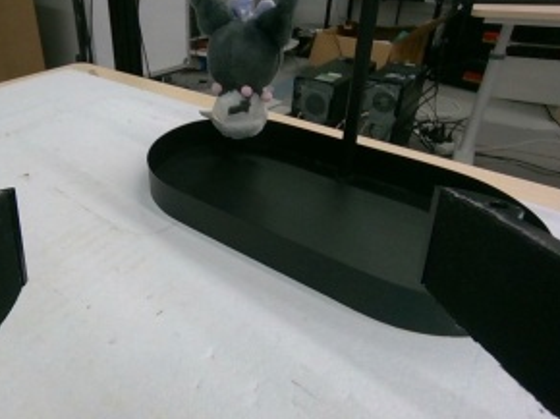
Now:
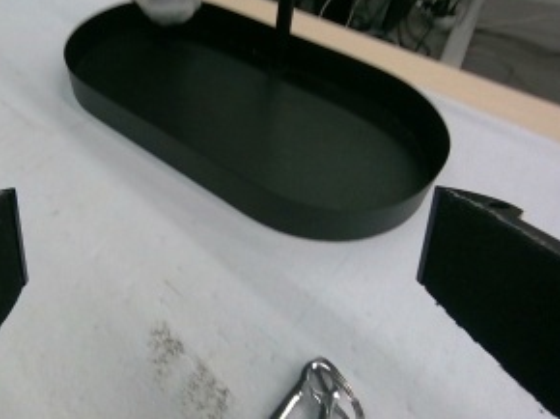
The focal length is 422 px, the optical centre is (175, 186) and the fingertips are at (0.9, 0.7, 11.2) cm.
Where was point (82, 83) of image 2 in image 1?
[165, 185]
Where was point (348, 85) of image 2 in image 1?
[420, 187]
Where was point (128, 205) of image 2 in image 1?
[232, 303]
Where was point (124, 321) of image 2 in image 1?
out of view
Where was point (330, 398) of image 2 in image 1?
out of view
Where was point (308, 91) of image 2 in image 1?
[379, 194]
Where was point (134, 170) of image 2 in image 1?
[230, 269]
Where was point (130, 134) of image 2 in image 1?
[220, 233]
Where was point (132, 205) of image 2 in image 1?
[236, 303]
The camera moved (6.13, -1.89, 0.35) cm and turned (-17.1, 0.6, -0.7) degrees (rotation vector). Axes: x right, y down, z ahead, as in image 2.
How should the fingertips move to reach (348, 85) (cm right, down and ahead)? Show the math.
Same point in image 1: (420, 187)
Lens distortion: small
Corrected for the turn = (420, 187) rotated by (17.1, -0.6, 0.7) degrees = (426, 61)
Shift in x = 426 - 348 = 78 px
Pixels from centre = 426 - 175 = 251 px
Depth = (focal length * move right - pixels from centre * move ahead) / shift = (422 * 6.13 - 251 * 0.35) / 78 = (2586.86 - 87.85) / 78 = 2499.01 / 78 = 32.0 cm
Right of the camera = (x - centre x) * depth / focal length = (348 - 175) * 32.0 / 422 = 13.1 cm
Down from the camera = (y - centre y) * depth / focal length = (85 - 186) * 32.0 / 422 = -7.7 cm
From the fingertips = (right, down, depth) - fingertips = (13.1, -7.7, 32.0) - (0.9, 0.7, 11.2) = (12.2, -8.4, 20.8) cm
Between the fingers? no
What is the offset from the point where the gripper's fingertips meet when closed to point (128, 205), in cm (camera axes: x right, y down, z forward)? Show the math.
Same point in image 1: (232, 303)
Lens distortion: small
Corrected for the turn = (232, 303) rotated by (17.1, -0.6, 0.7) degrees = (225, 175)
Shift in x = 225 - 128 = 97 px
Pixels from centre = 225 - 175 = 50 px
Depth = (focal length * move right - pixels from centre * move ahead) / shift = (422 * 6.13 - 50 * 0.35) / 97 = (2586.86 - 17.5) / 97 = 2569.36 / 97 = 26.5 cm
Right of the camera = (x - centre x) * depth / focal length = (128 - 175) * 26.5 / 422 = -3.0 cm
Down from the camera = (y - centre y) * depth / focal length = (205 - 186) * 26.5 / 422 = 1.2 cm
From the fingertips = (right, down, depth) - fingertips = (-3.0, 1.2, 26.5) - (0.9, 0.7, 11.2) = (-3.9, 0.5, 15.3) cm
Between the fingers? no
